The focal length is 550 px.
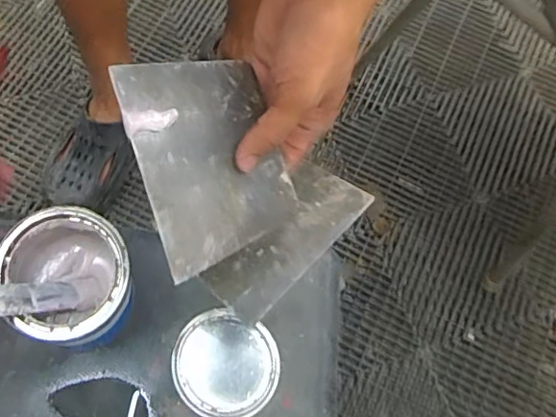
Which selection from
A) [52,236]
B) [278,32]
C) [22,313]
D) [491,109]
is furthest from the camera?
[491,109]

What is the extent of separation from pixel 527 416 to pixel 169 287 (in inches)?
23.91

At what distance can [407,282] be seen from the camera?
36.34 inches

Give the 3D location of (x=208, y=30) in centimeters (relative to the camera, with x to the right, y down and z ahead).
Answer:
(-13.2, -33.8, 101.9)

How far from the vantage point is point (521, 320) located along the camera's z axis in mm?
927

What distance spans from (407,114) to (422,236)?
0.737ft

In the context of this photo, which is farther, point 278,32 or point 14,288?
point 14,288

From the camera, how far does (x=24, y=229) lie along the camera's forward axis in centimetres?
41.9

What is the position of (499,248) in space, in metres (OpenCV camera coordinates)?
(0.346, 0.061, 0.936)

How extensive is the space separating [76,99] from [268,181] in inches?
26.49

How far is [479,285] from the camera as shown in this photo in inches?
36.46

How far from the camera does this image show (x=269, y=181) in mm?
381

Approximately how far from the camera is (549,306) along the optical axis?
93.8 cm

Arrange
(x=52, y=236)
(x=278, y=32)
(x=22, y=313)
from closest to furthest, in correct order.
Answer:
(x=278, y=32)
(x=22, y=313)
(x=52, y=236)

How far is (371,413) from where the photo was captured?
2.774ft

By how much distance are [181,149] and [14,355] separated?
0.945ft

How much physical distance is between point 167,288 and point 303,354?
14.5 centimetres

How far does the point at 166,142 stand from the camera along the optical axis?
0.354m

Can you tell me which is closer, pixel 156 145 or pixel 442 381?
pixel 156 145

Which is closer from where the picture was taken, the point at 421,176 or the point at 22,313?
the point at 22,313

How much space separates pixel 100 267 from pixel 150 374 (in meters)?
0.116

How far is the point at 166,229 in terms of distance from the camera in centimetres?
34.9

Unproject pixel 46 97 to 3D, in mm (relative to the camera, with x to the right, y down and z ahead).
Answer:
(-407, -195, 912)
